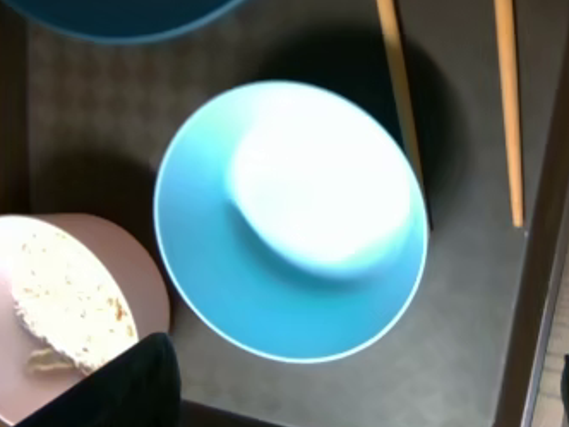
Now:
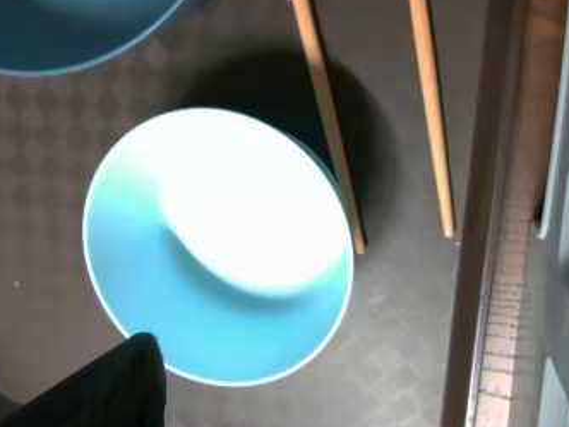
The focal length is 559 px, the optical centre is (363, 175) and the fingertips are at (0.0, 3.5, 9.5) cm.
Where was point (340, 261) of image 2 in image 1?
[409, 241]
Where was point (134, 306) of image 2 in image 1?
[198, 279]
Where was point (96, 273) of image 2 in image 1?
[165, 246]
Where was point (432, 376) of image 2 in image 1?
[490, 368]
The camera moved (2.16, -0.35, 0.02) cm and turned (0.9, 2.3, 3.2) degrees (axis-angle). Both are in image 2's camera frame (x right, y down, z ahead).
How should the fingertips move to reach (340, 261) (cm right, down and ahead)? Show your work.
Match in image 1: (409, 241)
Lens distortion: small
Without the rotation = (409, 241) rotated by (-0.9, -2.3, -3.2) degrees = (390, 248)
Parallax in x = 390 − 340 = 50 px
Pixels from centre = 390 − 363 = 27 px
Depth = (focal length × move right − pixels from centre × move ahead) ÷ parallax = (559 × 2.16 − 27 × 0.02) ÷ 50 = (1207.44 − 0.54) ÷ 50 = 1206.9 ÷ 50 = 24.1 cm
Right of the camera = (x − centre x) × depth ÷ focal length = (340 − 363) × 24.1 ÷ 559 = -1.0 cm
Down from the camera = (y − centre y) × depth ÷ focal length = (261 − 175) × 24.1 ÷ 559 = 3.7 cm
Offset = (right, down, depth) − fingertips = (-1.0, 3.7, 24.1) − (0.0, 3.5, 9.5) = (-1.0, 0.2, 14.6) cm
Would the fingertips close on that exact spot? no
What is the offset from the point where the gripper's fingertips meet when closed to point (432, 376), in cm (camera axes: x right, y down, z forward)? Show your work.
Match in image 1: (490, 368)
Lens distortion: small
Without the rotation = (490, 368) rotated by (-0.9, -2.3, -3.2) degrees = (478, 369)
Parallax in x = 478 − 432 = 46 px
Pixels from centre = 478 − 363 = 115 px
Depth = (focal length × move right − pixels from centre × move ahead) ÷ parallax = (559 × 2.16 − 115 × 0.02) ÷ 46 = (1207.44 − 2.3) ÷ 46 = 1205.14 ÷ 46 = 26.2 cm
Right of the camera = (x − centre x) × depth ÷ focal length = (432 − 363) × 26.2 ÷ 559 = 3.2 cm
Down from the camera = (y − centre y) × depth ÷ focal length = (376 − 175) × 26.2 ÷ 559 = 9.4 cm
Offset = (right, down, depth) − fingertips = (3.2, 9.4, 26.2) − (0.0, 3.5, 9.5) = (3.2, 5.9, 16.7) cm
Would the fingertips close on that exact spot? no
